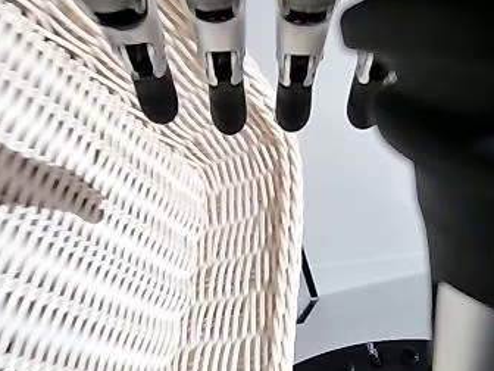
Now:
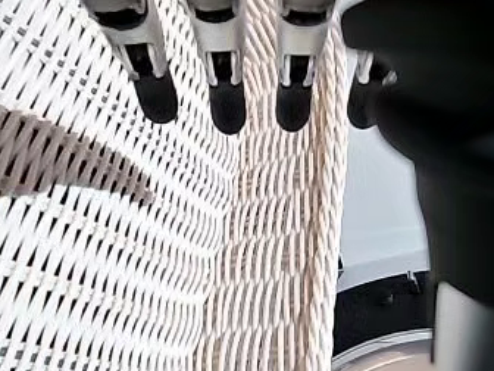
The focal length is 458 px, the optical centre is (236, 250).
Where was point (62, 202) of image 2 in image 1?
out of view
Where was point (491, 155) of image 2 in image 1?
on the gripper
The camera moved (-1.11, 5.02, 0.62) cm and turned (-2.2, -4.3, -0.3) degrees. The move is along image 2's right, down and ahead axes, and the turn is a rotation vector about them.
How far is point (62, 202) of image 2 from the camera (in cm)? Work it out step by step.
Match in image 1: out of view, so can't triangulate
Depth by eye ≈ 18.4 cm
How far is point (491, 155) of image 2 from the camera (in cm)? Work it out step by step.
Match in image 1: it moves with the camera, so can't triangulate
Depth by eye ≈ 5.2 cm
